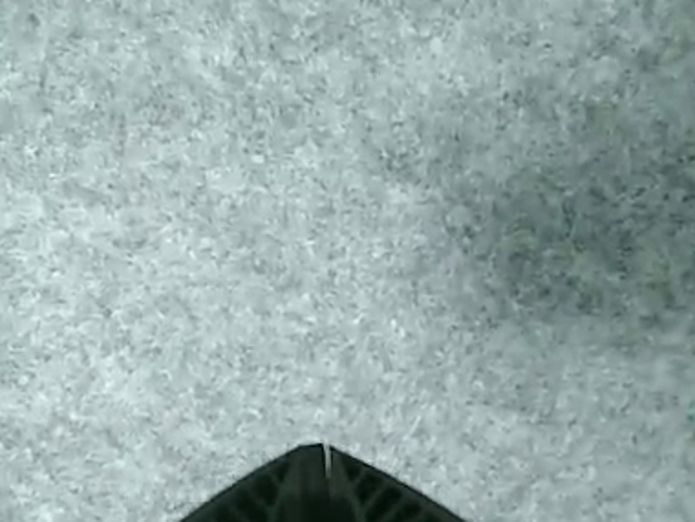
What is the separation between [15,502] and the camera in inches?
7.80

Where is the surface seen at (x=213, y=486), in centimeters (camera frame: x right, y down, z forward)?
(-3.2, 5.3, 19.3)

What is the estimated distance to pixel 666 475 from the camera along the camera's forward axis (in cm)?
18.3

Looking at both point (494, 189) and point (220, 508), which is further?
point (494, 189)

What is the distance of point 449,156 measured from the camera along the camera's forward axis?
17.5cm

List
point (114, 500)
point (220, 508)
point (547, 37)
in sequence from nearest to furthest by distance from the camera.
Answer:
point (220, 508) < point (547, 37) < point (114, 500)

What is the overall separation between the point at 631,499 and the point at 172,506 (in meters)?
0.11

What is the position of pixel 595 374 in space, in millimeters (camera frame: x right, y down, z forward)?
(55, 25, 180)

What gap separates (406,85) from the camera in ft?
0.57

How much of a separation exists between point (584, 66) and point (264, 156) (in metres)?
0.07

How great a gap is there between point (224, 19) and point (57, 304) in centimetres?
7.2

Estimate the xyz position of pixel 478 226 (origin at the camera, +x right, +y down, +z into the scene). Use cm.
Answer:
(2.8, -0.7, 17.7)

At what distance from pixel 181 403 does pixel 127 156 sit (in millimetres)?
56

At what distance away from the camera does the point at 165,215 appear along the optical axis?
0.18 m

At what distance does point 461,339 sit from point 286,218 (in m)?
0.05

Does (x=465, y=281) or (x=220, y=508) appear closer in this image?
(x=220, y=508)

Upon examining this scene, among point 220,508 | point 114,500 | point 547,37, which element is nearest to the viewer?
point 220,508

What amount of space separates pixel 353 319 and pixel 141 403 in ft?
0.17

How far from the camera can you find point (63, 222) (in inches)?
7.25

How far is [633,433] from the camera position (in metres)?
0.18

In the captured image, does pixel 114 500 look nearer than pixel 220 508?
No

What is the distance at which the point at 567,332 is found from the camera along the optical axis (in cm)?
17.9

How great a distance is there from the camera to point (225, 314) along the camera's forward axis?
0.18 meters
